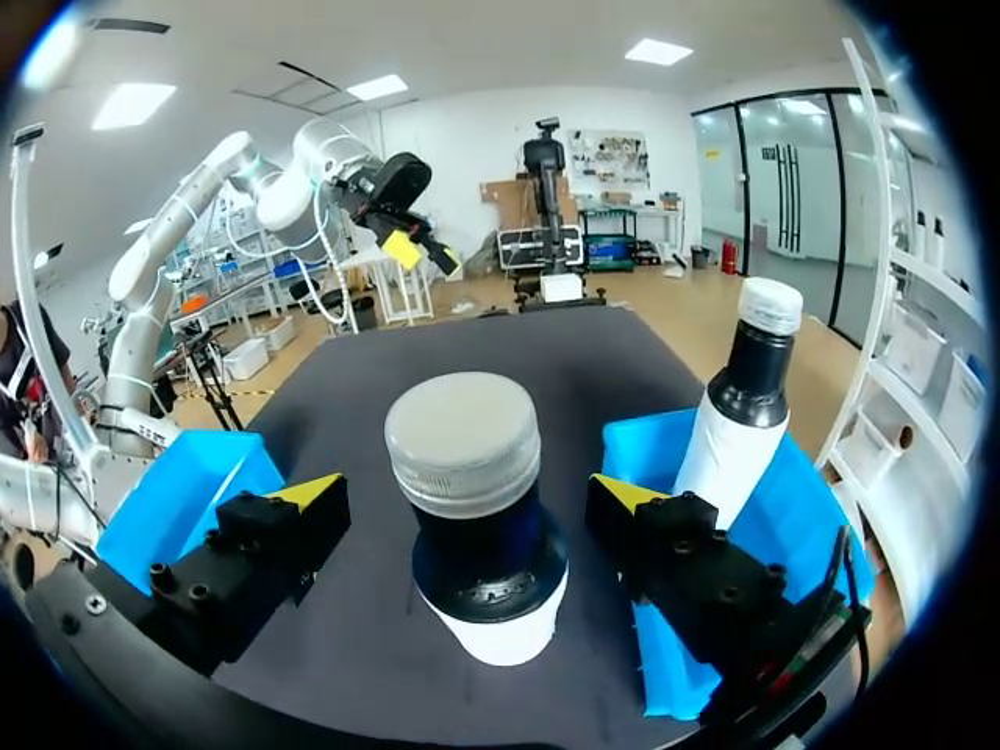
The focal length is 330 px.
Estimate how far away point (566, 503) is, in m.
0.269
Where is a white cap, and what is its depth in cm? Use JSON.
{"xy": [463, 441], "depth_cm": 7.3}
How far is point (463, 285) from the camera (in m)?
3.736
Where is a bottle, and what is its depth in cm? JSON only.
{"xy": [741, 422], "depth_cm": 14.0}
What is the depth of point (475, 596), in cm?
9.0
